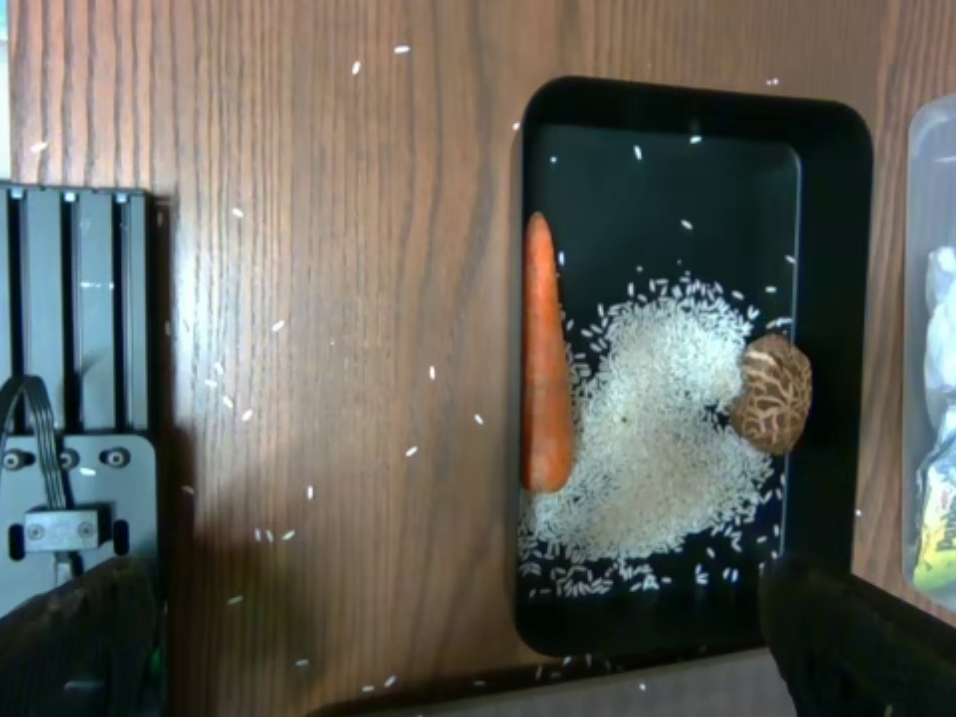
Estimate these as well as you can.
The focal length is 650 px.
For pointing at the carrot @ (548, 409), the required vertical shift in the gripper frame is down.
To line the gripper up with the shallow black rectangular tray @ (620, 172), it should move 0.083 m right and 0.013 m up.
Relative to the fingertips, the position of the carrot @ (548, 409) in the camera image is higher.
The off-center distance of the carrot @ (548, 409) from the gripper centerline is 0.043 m right.
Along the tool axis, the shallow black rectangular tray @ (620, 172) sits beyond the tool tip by 0.271 m.
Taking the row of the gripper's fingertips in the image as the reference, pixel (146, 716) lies below it.
